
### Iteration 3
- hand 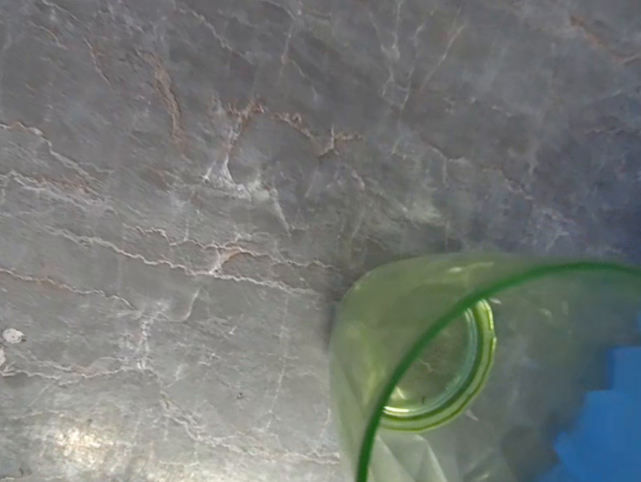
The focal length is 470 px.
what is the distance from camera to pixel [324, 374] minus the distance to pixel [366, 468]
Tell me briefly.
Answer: 9.3 cm more distance.
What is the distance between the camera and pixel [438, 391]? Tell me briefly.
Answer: Looks like 18.8 cm.

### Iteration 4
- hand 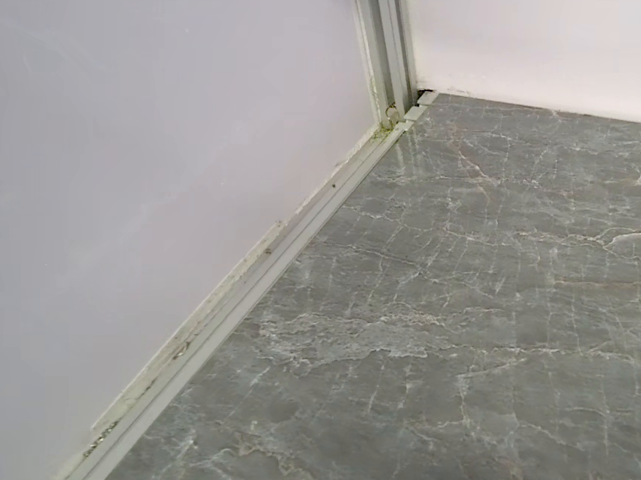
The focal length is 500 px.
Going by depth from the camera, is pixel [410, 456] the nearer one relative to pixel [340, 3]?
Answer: Yes
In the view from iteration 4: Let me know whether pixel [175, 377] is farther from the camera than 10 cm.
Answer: Yes
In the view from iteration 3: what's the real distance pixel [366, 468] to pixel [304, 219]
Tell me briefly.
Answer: About 10.1 cm apart.
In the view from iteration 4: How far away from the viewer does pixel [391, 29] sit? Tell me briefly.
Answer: Roughly 46.4 cm.
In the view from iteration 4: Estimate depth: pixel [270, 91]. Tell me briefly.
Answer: About 40.3 cm from the camera.
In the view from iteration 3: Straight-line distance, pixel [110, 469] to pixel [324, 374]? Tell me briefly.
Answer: ~9.2 cm
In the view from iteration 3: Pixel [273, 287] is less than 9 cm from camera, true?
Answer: No
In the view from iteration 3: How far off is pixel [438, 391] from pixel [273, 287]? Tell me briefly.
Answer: About 7.6 cm.
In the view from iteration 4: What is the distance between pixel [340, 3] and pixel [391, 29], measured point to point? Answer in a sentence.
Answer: They're about 5.1 cm apart.
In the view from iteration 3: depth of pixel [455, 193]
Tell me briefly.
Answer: About 18.6 cm.
